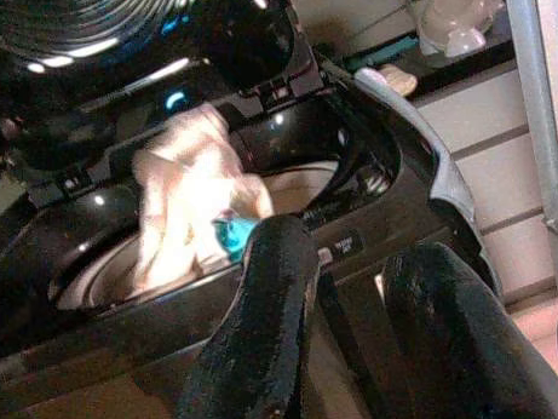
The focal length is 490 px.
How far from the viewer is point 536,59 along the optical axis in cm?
29.1

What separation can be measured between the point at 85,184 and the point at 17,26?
22.1 centimetres

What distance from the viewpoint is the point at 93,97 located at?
696mm

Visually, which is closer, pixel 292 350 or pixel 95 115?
pixel 292 350

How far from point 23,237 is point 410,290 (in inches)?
27.61

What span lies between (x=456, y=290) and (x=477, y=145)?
855 mm

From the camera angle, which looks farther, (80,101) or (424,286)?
(80,101)

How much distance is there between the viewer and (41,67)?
673 mm

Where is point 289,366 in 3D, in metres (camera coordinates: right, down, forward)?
(0.001, 0.020, 0.061)

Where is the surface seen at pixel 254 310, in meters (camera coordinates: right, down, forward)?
(-0.003, 0.014, 0.069)

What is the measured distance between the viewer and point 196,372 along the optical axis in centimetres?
6.4

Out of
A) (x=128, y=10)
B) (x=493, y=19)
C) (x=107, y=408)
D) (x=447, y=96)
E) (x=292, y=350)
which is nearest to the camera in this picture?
(x=292, y=350)

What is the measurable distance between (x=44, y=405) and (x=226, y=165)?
0.301 metres

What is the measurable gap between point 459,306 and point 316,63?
0.672m

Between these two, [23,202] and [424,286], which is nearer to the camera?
[424,286]

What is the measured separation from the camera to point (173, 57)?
677 mm

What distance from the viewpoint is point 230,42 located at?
0.674 meters

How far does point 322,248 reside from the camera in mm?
398

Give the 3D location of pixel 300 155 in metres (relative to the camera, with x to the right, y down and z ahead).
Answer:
(0.032, -0.078, 0.715)

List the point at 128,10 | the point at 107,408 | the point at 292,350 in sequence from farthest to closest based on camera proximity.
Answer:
the point at 128,10 → the point at 107,408 → the point at 292,350

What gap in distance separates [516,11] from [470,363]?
0.987 ft

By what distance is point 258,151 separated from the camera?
2.350ft

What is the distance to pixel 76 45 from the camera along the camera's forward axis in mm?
666
